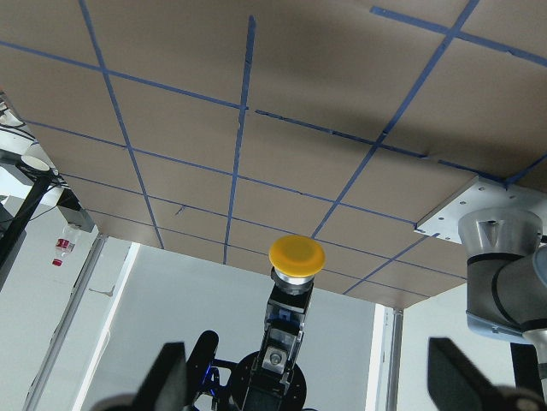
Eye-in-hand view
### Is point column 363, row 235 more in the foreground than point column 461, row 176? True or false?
False.

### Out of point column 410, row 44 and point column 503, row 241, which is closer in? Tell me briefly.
Should be point column 410, row 44.

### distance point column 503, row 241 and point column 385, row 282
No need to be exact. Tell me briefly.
roughly 618 mm

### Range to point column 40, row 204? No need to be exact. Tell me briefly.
Approximately 1378 mm.

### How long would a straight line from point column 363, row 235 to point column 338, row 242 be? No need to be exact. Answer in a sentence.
They're about 95 mm apart.

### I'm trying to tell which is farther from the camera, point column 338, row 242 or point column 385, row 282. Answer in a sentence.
Point column 385, row 282 is more distant.

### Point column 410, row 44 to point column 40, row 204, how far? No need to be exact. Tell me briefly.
1335 mm or so.

